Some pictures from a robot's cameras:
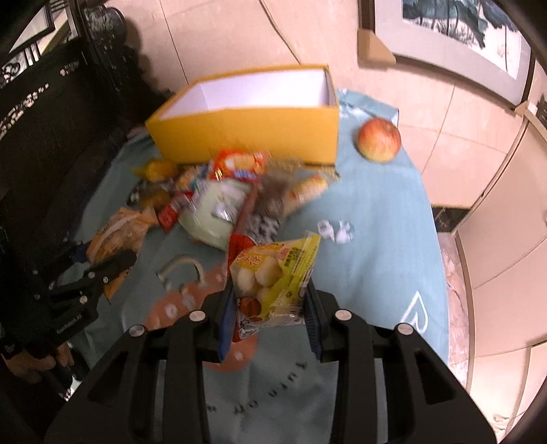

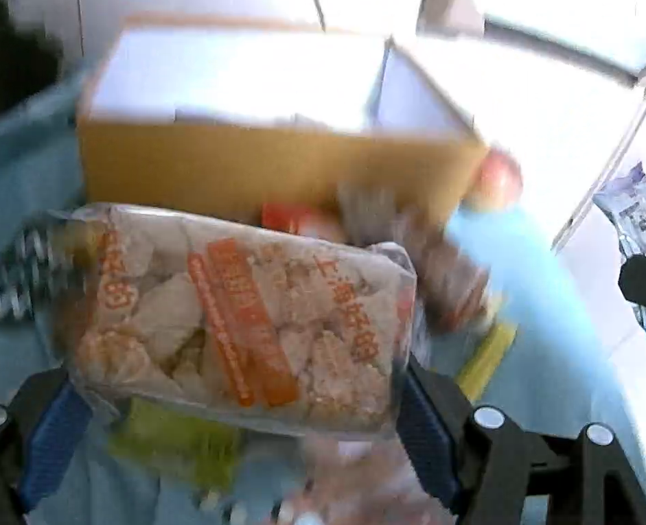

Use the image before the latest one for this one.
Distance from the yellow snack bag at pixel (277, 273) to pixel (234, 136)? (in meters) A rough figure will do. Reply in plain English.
Somewhere around 0.26 m.

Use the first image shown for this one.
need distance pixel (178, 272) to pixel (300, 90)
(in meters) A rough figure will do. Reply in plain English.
About 0.45 m apart.

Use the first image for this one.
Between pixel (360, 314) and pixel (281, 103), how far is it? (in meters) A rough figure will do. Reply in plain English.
Around 0.47 m.

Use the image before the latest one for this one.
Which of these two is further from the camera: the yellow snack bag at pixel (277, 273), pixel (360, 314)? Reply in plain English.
My answer is pixel (360, 314).

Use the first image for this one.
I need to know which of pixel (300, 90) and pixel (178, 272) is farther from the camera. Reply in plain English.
That's pixel (300, 90).

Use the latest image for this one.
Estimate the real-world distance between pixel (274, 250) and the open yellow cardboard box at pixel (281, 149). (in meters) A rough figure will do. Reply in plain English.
Straight line: 0.21 m.

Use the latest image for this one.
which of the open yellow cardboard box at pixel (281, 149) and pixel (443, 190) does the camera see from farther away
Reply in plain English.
Pixel (443, 190) is further away.

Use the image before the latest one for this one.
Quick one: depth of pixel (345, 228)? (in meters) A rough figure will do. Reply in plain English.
Estimated at 0.27 m.

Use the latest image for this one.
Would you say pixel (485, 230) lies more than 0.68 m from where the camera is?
no

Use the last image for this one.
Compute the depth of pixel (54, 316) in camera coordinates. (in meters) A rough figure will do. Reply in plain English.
Estimated at 0.26 m.

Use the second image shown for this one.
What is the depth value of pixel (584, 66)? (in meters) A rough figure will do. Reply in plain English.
Looks like 0.70 m.

